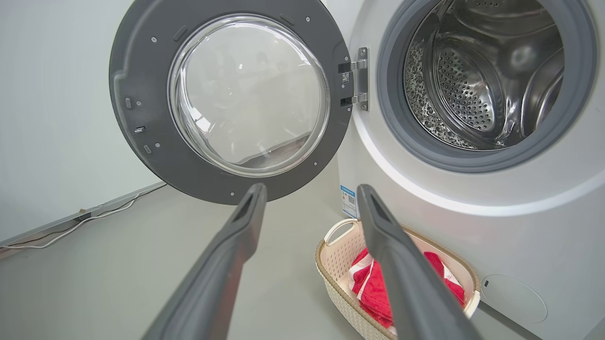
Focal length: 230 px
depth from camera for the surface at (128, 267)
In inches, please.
Approximately 28.7 inches
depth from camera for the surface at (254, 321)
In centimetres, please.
Approximately 52.4 centimetres
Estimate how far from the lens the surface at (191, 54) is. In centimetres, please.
Approximately 34.1 centimetres
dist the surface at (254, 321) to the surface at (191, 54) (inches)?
Approximately 21.6 inches
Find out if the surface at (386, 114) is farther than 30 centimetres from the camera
Yes
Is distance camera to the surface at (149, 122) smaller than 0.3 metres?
No
